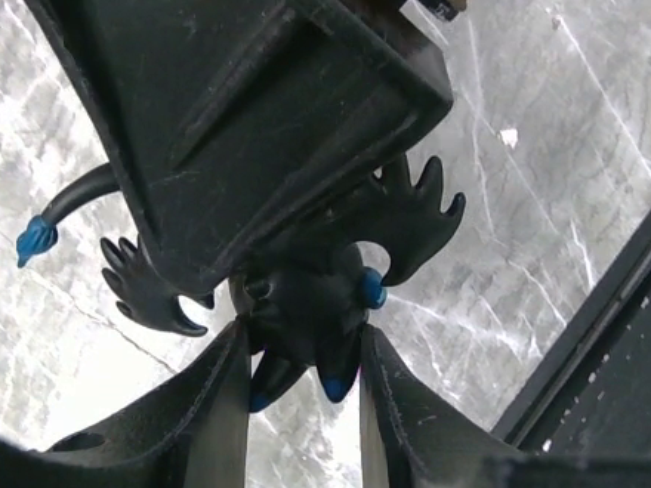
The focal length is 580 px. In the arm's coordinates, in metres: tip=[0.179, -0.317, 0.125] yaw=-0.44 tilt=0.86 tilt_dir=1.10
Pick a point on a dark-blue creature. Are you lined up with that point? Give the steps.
Dark-blue creature: pixel (307, 318)
Going straight down, the gripper lands at: (310, 338)
Gap right in the picture ≈ -0.001 m
Gap up in the picture ≈ 0.006 m
Picture right, in the arm's axes = (cos(yaw), sin(yaw)) = (cos(-0.44), sin(-0.44)) = (0.905, -0.426)
Picture up, in the arm's axes = (-sin(yaw), cos(yaw)) = (0.426, 0.905)
Move = gap right × picture right + gap up × picture up = -0.001 × (0.905, -0.426) + 0.006 × (0.426, 0.905) = (0.002, 0.006) m
New position = tip + move = (0.179, -0.317) + (0.002, 0.006) = (0.181, -0.311) m
Length of the move = √(0.002² + 0.006²) = 0.006 m
Lined up (within 0.02 m)? 0.006 < 0.02, so yes
